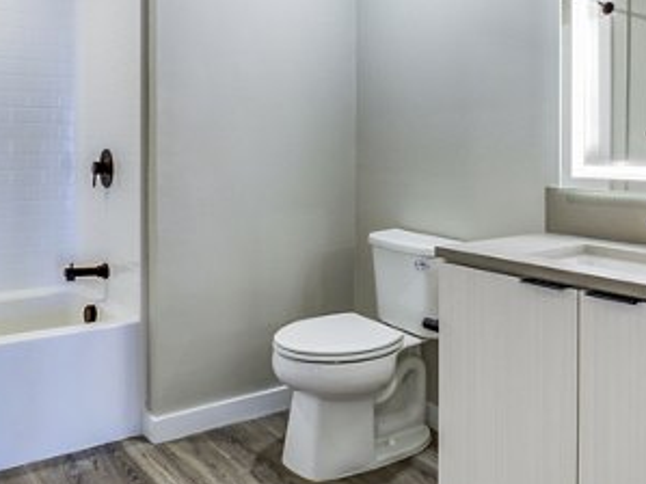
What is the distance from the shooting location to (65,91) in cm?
294

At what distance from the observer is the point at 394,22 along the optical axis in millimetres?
2677

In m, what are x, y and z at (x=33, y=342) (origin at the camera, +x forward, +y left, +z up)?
(2.22, 1.06, -0.37)

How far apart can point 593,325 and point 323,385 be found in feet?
2.96

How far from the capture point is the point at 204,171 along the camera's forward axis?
2.48 meters

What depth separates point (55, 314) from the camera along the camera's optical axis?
9.65ft

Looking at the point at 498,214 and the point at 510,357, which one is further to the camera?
the point at 498,214

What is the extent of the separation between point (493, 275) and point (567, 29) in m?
0.91

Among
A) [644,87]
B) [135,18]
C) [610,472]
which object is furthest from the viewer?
[135,18]

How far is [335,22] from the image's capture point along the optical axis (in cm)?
280

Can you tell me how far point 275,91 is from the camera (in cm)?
265

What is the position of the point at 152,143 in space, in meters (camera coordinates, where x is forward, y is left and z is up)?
(2.35, 0.67, 0.38)

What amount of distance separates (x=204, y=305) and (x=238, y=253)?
26 cm

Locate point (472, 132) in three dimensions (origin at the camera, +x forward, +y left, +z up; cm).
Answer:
(243, -54, 42)

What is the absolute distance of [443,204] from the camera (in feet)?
8.41

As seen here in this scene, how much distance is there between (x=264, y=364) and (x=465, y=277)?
3.89 ft

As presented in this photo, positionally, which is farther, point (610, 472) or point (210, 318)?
point (210, 318)

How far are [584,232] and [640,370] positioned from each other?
27.7 inches

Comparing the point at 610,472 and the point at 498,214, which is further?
the point at 498,214

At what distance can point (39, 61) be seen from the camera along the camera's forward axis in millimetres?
2841

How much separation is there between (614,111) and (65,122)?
2.37 m

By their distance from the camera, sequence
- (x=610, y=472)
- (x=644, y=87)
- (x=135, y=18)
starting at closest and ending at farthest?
1. (x=610, y=472)
2. (x=644, y=87)
3. (x=135, y=18)

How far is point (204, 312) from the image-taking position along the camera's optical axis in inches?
101
